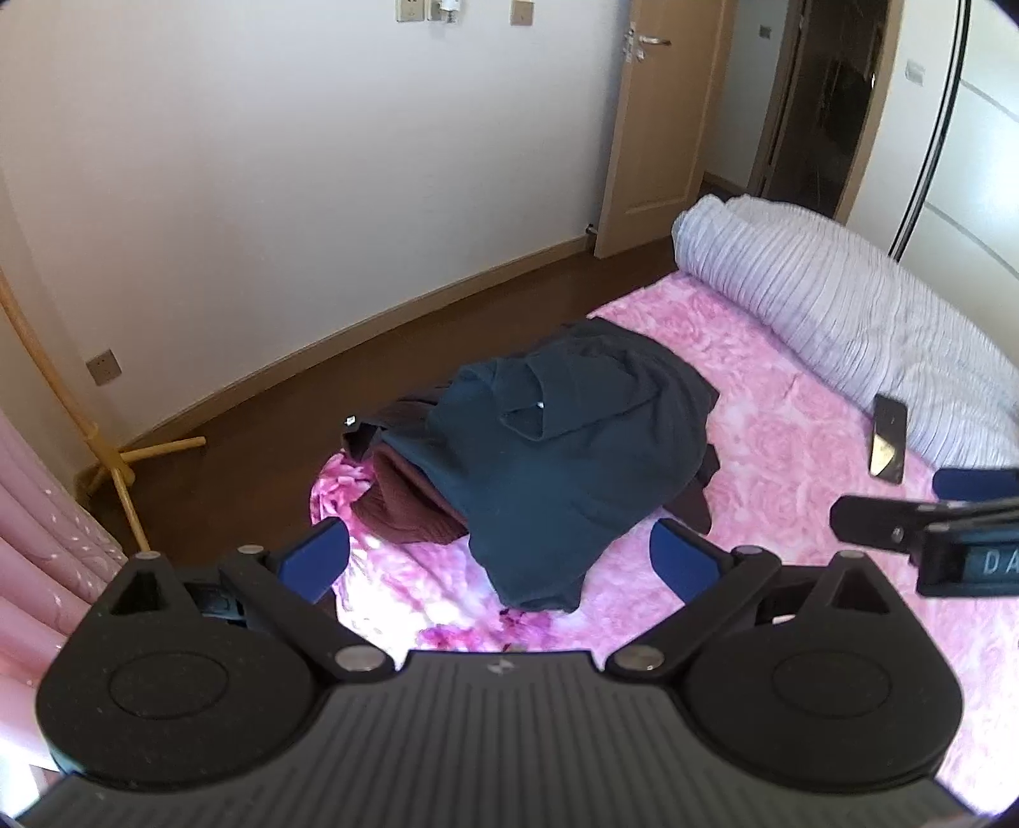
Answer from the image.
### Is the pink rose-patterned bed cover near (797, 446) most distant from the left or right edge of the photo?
left

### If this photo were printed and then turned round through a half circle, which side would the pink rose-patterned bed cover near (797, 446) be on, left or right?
left

